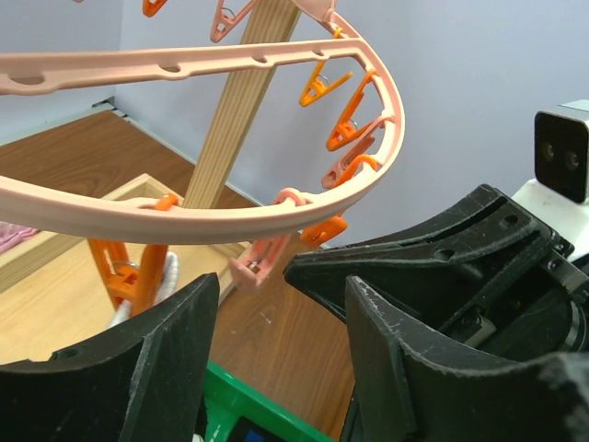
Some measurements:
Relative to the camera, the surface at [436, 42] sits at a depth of twenty-two inches.
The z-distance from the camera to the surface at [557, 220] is seven inches.
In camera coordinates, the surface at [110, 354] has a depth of three inches.
